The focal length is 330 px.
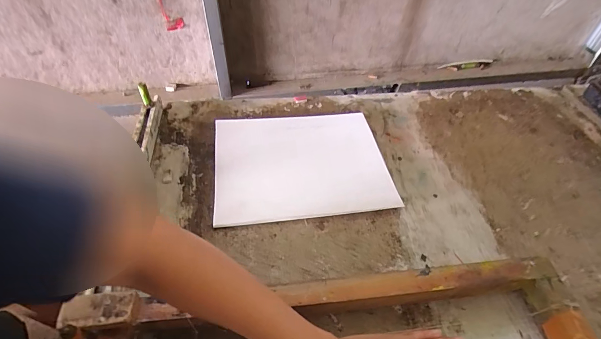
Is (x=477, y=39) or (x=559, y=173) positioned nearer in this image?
(x=559, y=173)

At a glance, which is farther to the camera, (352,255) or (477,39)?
(477,39)

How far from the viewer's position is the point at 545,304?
36.5 cm

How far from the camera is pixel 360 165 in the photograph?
20.99 inches

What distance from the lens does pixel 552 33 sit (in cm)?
111.2

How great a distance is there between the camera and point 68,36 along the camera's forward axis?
87.5 cm

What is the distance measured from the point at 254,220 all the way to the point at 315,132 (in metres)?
0.205

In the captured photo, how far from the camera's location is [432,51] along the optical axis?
1.072 meters

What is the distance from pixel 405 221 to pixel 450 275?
11.4cm

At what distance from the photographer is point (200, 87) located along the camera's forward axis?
101.7cm

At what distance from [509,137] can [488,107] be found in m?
0.092

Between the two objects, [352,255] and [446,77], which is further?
[446,77]

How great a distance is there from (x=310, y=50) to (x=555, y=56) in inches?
35.62

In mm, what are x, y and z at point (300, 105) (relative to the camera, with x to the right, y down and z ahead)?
(0, -128, 656)

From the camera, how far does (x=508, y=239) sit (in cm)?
46.9

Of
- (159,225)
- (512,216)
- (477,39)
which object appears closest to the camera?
(159,225)

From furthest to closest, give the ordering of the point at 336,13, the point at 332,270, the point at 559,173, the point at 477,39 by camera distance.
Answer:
1. the point at 477,39
2. the point at 336,13
3. the point at 559,173
4. the point at 332,270

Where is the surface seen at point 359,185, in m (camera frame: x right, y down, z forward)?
(0.091, 0.024, 0.508)

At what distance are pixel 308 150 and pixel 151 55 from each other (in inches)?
25.96

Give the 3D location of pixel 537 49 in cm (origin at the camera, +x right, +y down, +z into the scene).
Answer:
(83.1, -41.9, 115.3)

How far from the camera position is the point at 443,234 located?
47.0 centimetres

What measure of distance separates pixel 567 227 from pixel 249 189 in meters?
0.471

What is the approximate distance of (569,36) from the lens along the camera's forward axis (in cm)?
112.8
